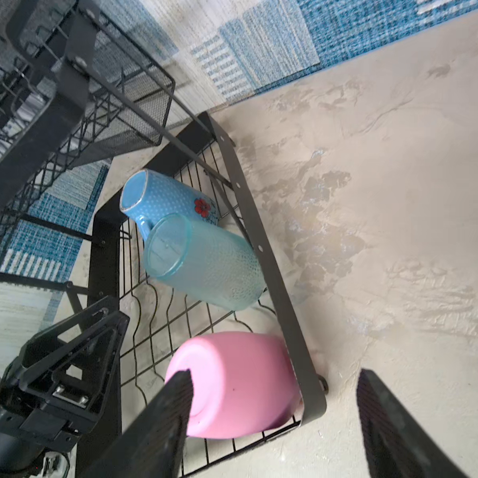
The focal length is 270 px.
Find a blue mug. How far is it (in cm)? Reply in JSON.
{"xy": [154, 196], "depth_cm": 31.9}
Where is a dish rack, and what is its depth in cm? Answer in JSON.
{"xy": [82, 102], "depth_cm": 17.9}
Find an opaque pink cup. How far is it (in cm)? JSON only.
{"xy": [247, 397], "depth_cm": 19.4}
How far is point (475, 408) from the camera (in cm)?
20.8
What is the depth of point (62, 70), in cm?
17.9
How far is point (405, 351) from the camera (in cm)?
24.2
